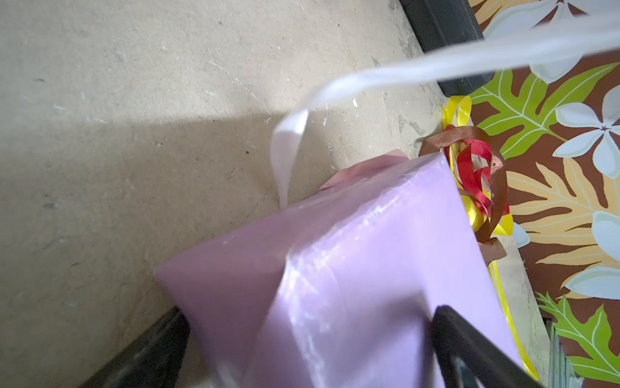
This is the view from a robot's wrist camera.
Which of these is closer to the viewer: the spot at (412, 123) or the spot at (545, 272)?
spot at (412, 123)
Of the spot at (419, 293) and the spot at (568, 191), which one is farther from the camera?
spot at (568, 191)
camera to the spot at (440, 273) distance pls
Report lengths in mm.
106
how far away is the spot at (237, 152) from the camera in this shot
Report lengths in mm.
143
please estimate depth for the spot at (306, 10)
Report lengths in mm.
217
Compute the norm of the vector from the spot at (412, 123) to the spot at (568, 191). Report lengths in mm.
427
